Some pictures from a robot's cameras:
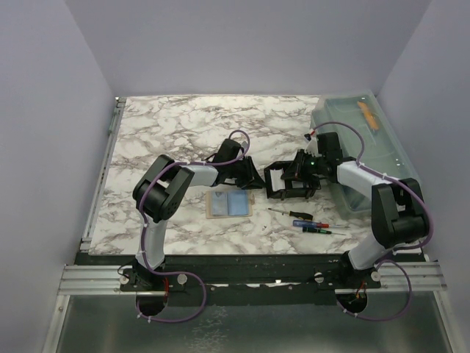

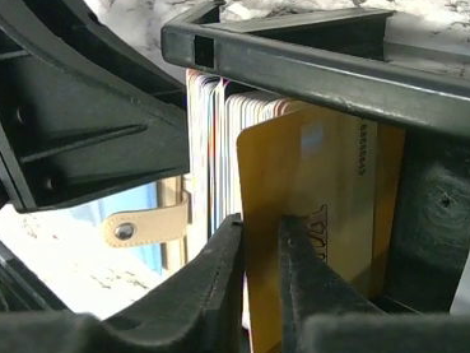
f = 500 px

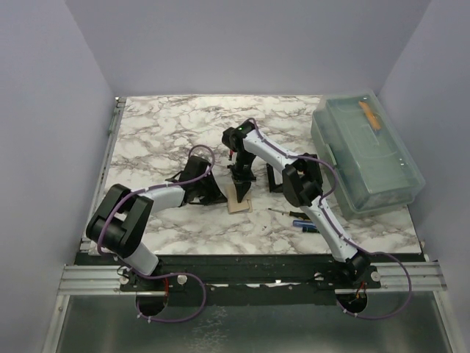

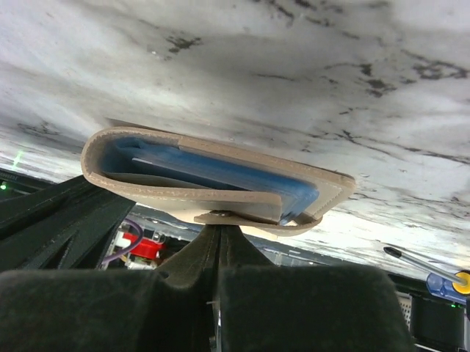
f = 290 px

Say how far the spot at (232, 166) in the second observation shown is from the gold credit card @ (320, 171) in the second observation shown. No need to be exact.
25 mm.

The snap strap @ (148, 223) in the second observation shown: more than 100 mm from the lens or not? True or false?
True.

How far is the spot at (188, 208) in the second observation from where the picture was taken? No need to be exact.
279 mm.

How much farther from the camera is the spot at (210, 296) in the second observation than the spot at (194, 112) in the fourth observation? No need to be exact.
29 mm.

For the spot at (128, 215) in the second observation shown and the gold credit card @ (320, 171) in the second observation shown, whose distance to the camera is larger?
The spot at (128, 215) in the second observation shown.

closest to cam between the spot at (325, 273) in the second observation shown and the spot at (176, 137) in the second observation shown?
The spot at (325, 273) in the second observation shown.

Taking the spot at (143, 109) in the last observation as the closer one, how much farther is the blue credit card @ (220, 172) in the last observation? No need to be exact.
22 mm.

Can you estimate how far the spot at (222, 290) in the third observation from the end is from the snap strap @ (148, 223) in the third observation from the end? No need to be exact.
176 mm.

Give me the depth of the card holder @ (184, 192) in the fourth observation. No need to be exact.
85 mm.

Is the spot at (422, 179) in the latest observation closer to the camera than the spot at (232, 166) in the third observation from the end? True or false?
True.

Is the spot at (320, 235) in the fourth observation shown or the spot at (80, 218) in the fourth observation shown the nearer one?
The spot at (80, 218) in the fourth observation shown.

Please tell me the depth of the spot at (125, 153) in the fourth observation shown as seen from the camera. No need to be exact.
90 mm.

